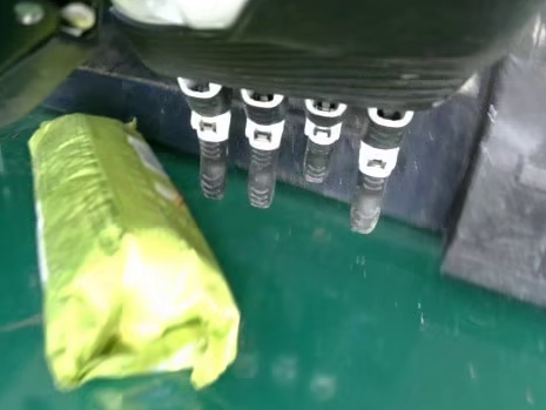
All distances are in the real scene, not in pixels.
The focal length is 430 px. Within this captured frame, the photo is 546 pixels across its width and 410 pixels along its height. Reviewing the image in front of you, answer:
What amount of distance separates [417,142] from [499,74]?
6.0 centimetres

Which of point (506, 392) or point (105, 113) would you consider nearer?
point (506, 392)

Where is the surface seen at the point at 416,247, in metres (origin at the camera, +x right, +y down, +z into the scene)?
(0.070, 0.021, 0.202)

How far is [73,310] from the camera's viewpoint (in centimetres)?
9.9

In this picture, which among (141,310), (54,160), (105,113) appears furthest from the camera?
(105,113)

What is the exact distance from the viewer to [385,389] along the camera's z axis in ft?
0.437

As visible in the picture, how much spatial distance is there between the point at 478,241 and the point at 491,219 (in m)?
0.011

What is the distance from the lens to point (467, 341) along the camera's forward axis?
0.504 ft

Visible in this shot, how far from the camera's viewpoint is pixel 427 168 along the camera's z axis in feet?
0.613

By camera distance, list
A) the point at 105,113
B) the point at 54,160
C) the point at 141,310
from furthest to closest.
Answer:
the point at 105,113 > the point at 54,160 > the point at 141,310

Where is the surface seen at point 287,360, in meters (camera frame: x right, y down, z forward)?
(0.005, 0.053, 0.142)

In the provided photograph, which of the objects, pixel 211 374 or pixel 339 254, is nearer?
pixel 211 374

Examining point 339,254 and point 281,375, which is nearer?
point 281,375

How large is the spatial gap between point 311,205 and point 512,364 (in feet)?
0.410

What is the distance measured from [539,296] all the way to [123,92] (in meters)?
0.248

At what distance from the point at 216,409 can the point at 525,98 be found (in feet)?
0.460

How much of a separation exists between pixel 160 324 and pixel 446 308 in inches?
4.67

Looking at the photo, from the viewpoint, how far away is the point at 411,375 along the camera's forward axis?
13.9cm

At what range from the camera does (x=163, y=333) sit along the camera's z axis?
4.51 inches

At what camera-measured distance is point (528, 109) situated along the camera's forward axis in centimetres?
12.5

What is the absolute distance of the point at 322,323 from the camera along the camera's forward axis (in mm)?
158

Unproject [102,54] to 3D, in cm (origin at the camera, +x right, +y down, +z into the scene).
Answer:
(-10.8, -9.4, 24.8)

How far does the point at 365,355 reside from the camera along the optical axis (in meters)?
0.146
